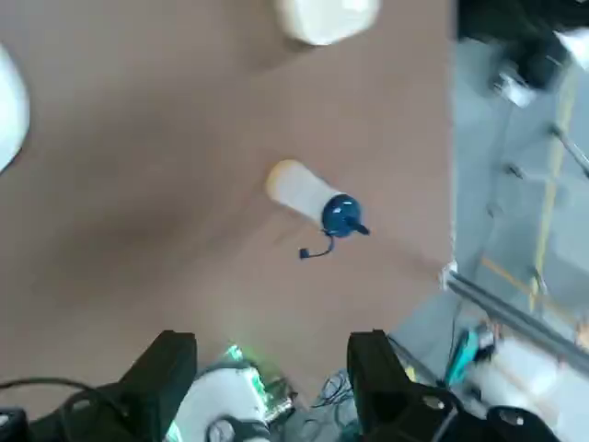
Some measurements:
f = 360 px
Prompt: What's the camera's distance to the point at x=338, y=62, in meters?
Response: About 0.534 meters.

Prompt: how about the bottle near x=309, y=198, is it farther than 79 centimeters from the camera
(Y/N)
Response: N.

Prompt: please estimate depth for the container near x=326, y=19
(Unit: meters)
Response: About 0.430 meters.

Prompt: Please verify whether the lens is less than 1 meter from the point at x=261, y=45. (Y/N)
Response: Y.

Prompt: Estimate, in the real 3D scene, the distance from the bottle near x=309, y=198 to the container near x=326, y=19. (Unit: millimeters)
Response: About 220 millimeters.

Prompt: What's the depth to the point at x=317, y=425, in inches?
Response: About 94.2 inches.

